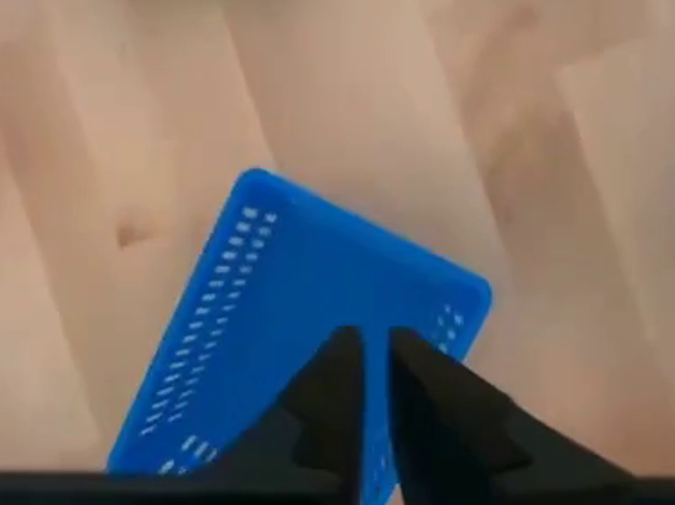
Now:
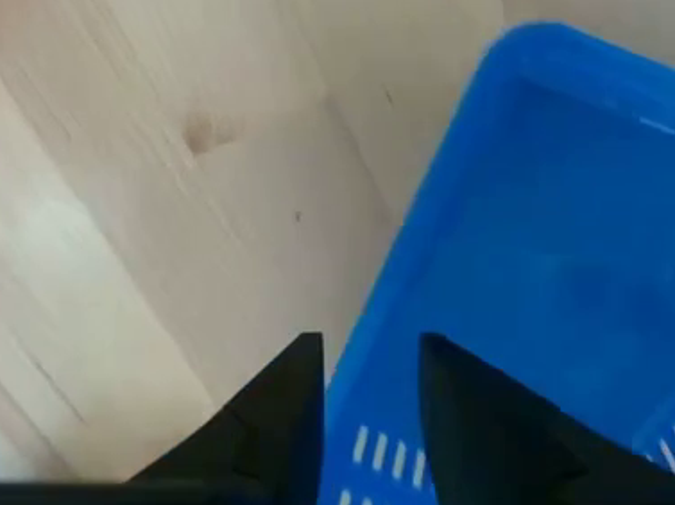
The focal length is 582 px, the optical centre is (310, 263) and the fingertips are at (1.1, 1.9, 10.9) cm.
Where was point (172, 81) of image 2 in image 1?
[113, 198]
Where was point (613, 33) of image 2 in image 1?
[321, 181]
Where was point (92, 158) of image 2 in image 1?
[60, 245]
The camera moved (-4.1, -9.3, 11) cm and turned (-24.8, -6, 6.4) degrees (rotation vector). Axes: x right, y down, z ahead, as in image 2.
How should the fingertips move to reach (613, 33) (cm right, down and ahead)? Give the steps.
In image 1: (321, 181)
Lens distortion: small
Without the rotation = (321, 181) rotated by (24.8, 6, -6.4) degrees = (364, -119)
Shift in x = 364 - 613 = -249 px
Pixels from centre = 364 - 310 = 54 px
Depth = (focal length * move right - pixels from centre * move ahead) / shift = (582 * (-4.1) - 54 * 11) / (-249) = (-2386.2 - 594) / (-249) = -2980.2 / (-249) = 12.0 cm
Right of the camera = (x - centre x) * depth / focal length = (613 - 310) * 12.0 / 582 = 6.2 cm
Down from the camera = (y - centre y) * depth / focal length = (33 - 263) * 12.0 / 582 = -4.7 cm
From the fingertips = (right, down, depth) - fingertips = (6.2, -4.7, 12.0) - (1.1, 1.9, 10.9) = (5.1, -6.6, 1.1) cm
If I closed now, would that point be between the fingertips? no
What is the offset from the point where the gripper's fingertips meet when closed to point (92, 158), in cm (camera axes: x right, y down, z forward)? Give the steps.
In image 1: (60, 245)
Lens distortion: small
Without the rotation = (60, 245) rotated by (24.8, 6, -6.4) degrees = (93, 7)
Shift in y = 7 - 158 = -151 px
Pixels from centre = 7 - 263 = -256 px
Depth = (focal length * move down - pixels from centre * move ahead) / shift = (582 * (-9.3) - (-256) * 11) / (-151) = (-5412.6 - (-2816)) / (-151) = -2596.6 / (-151) = 17.2 cm
Right of the camera = (x - centre x) * depth / focal length = (92 - 310) * 17.2 / 582 = -6.4 cm
Down from the camera = (y - centre y) * depth / focal length = (158 - 263) * 17.2 / 582 = -3.1 cm
From the fingertips = (right, down, depth) - fingertips = (-6.4, -3.1, 17.2) - (1.1, 1.9, 10.9) = (-7.5, -5.0, 6.3) cm
If I closed now, would that point be between the fingertips? no
